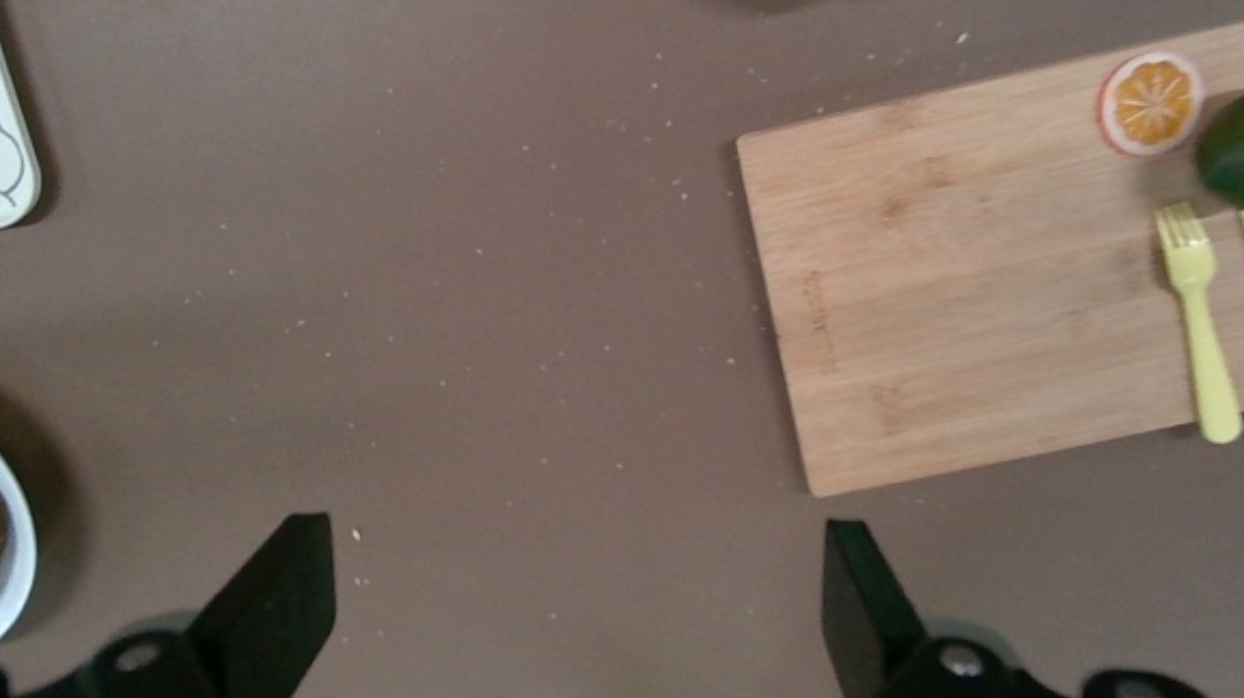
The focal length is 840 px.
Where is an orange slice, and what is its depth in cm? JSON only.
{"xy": [1150, 93], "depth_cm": 46.7}
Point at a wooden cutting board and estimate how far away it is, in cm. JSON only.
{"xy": [973, 306], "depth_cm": 50.3}
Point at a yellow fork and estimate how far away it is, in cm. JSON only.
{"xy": [1189, 255], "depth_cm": 48.1}
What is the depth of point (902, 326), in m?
0.507
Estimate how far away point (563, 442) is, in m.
0.548
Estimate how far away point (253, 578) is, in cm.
12.5
